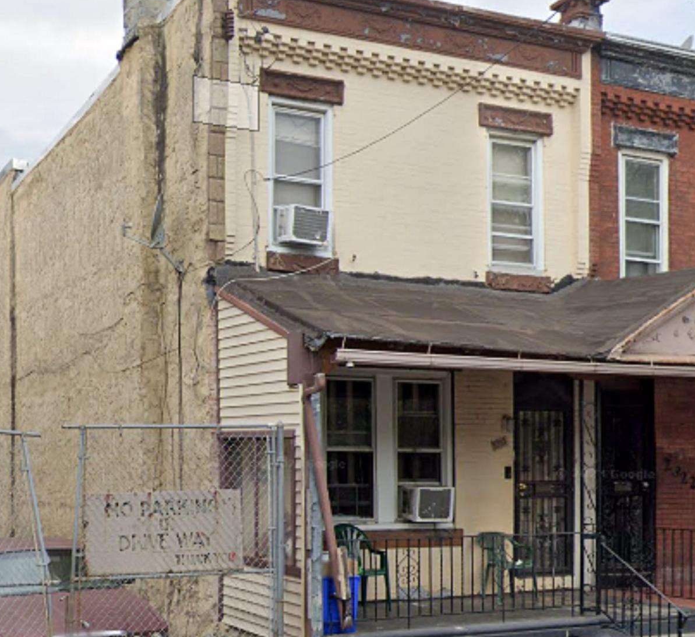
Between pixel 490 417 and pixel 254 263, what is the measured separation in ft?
10.6

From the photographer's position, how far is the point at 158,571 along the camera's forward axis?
9.05 m

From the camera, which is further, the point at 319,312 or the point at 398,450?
the point at 398,450

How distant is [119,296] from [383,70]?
4.34 metres

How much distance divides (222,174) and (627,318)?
4464mm

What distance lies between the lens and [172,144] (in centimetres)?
1267

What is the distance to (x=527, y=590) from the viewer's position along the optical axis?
41.4ft

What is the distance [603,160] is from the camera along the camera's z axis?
14.2 metres

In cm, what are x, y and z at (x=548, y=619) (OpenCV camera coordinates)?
(193, 289, 1067)

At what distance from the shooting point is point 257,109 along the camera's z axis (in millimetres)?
12092

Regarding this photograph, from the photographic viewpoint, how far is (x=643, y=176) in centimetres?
1463

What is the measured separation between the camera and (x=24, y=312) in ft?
60.3

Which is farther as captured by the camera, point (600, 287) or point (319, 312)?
point (600, 287)

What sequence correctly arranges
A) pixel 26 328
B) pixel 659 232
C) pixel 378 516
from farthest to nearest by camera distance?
1. pixel 26 328
2. pixel 659 232
3. pixel 378 516

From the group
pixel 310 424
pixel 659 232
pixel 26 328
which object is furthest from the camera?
pixel 26 328

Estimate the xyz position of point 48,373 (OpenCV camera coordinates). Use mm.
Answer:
(-4656, 855, 17122)

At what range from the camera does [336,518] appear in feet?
38.6

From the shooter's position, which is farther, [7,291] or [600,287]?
[7,291]

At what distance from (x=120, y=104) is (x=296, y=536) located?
6618mm

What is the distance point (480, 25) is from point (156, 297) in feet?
16.5

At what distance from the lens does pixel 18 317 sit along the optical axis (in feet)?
61.5

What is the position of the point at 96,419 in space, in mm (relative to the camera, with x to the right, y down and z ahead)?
(-3400, 1360, 14917)

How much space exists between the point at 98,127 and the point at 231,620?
7062 mm
